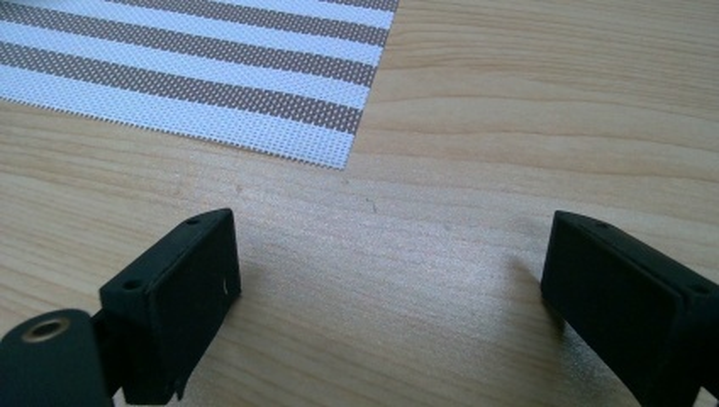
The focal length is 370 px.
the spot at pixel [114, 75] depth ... 5.5 in
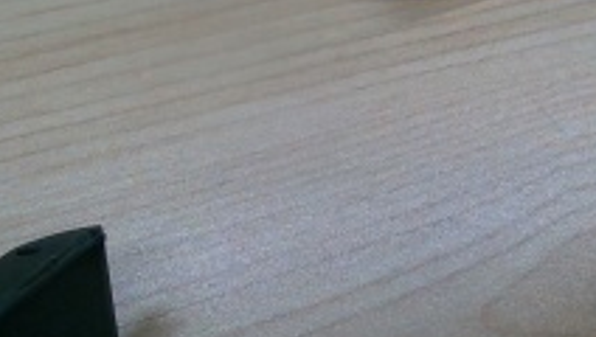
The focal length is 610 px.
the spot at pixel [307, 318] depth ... 3.9 in
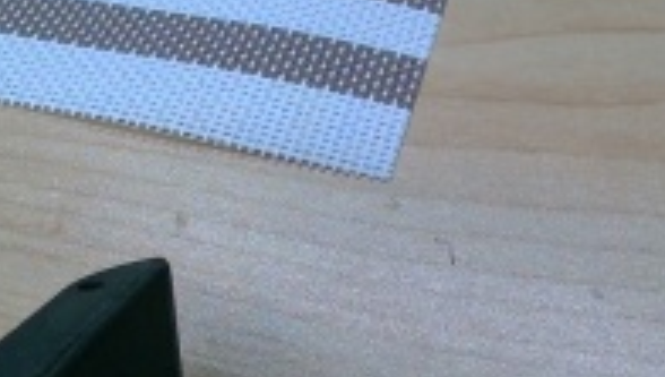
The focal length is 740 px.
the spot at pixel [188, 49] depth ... 5.5 in
